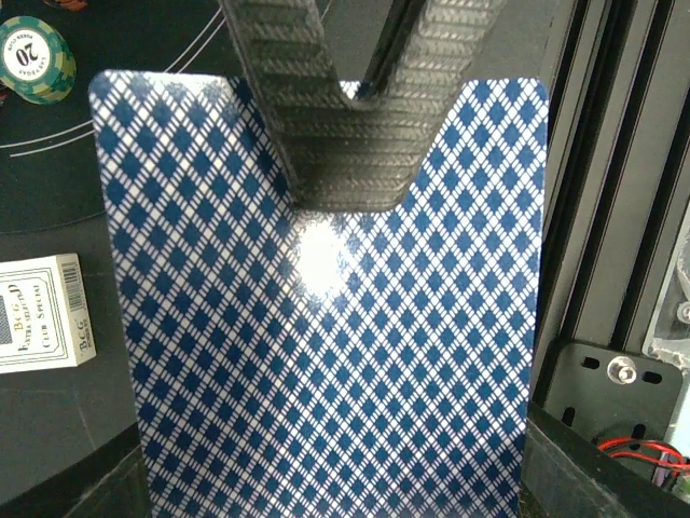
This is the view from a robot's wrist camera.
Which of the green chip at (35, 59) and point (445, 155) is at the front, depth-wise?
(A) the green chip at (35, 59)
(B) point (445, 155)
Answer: (B)
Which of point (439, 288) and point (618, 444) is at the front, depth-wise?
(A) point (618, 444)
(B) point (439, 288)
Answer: (B)
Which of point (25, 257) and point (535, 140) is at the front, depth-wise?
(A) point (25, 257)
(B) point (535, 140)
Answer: (B)
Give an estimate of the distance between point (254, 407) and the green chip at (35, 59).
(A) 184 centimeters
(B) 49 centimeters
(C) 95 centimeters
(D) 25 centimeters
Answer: (D)
